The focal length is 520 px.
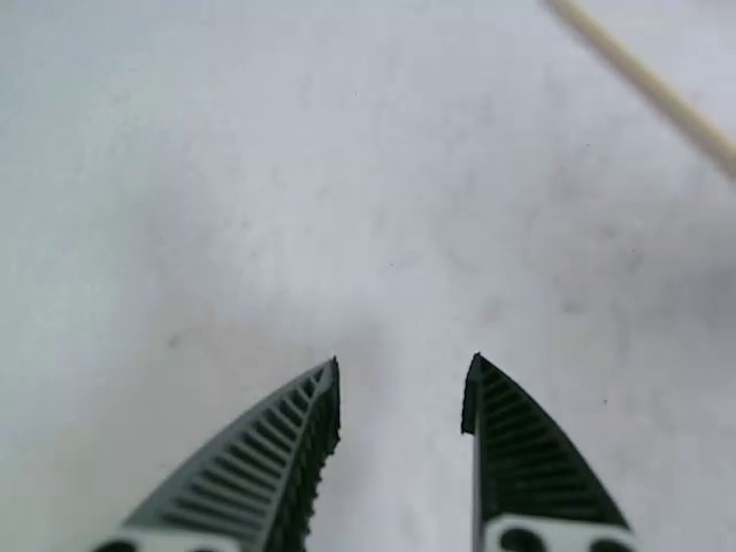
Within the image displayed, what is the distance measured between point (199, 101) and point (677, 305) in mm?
195

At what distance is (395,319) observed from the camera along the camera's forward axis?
17.8 centimetres

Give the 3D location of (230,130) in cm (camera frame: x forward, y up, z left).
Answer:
(21.2, 5.9, 5.6)

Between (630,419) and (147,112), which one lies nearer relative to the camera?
(630,419)

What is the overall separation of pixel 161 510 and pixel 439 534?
0.335 feet

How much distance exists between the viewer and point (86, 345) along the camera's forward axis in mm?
196

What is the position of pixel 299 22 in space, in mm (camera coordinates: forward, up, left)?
(220, 107, 29)

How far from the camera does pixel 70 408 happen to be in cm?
19.0

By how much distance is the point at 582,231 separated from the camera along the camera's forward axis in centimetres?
17.5

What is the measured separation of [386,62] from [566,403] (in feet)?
0.47

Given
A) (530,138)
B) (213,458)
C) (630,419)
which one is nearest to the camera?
(213,458)

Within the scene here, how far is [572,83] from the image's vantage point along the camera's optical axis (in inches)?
7.50

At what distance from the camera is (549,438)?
108mm

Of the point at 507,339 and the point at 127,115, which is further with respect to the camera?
the point at 127,115

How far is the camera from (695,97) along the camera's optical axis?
0.18 metres

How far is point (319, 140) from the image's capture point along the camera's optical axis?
0.667ft

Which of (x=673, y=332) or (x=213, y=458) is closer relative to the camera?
(x=213, y=458)

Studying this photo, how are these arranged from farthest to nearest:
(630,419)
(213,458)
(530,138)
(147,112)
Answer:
(147,112) → (530,138) → (630,419) → (213,458)

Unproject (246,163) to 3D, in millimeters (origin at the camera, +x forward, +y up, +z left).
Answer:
(206, 44, 49)

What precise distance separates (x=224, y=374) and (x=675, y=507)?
5.76 inches

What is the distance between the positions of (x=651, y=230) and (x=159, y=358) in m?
0.18

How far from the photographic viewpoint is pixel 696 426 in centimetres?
15.3

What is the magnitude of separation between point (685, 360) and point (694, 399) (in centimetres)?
1.2
